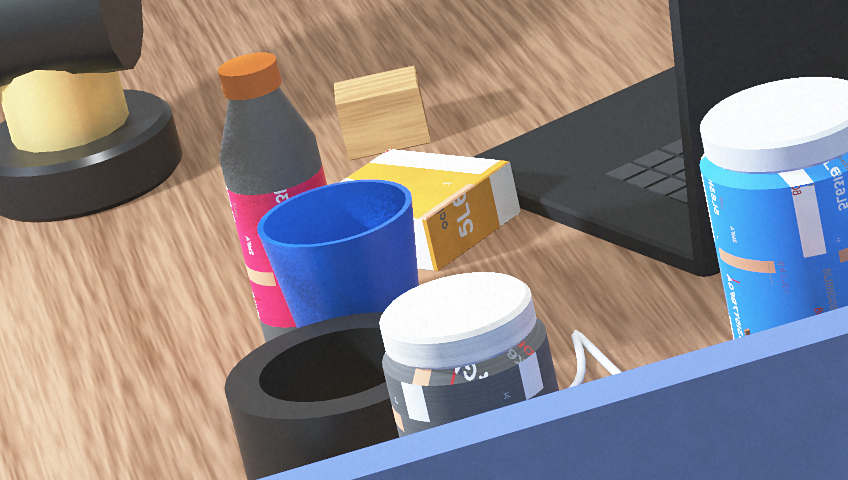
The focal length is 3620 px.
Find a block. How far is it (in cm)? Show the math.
Pixel: (381, 112)
Edge pixels: (340, 122), (422, 104)
Size in pixels = √((422 - 340)² + (122 - 104)²) = 84 px
Real size ≈ 4.8 cm
Depth = focal length · real size / size in pixels = 3620 · 4.8 / 84 = 206.9 cm
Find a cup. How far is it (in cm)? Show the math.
Pixel: (342, 248)
Edge pixels: (271, 264), (414, 236)
Size in pixels = √((414 - 271)² + (264 - 236)²) = 146 px
Real size ≈ 7.1 cm
Depth = focal length · real size / size in pixels = 3620 · 7.1 / 146 = 176.0 cm
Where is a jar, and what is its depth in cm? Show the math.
Pixel: (463, 350)
Edge pixels: (383, 368), (541, 322)
Size in pixels = √((541 - 383)² + (368 - 322)²) = 165 px
Real size ≈ 6.9 cm
Depth = focal length · real size / size in pixels = 3620 · 6.9 / 165 = 151.4 cm
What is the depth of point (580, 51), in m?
2.162
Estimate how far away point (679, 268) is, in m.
1.837
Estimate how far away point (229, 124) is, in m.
1.813
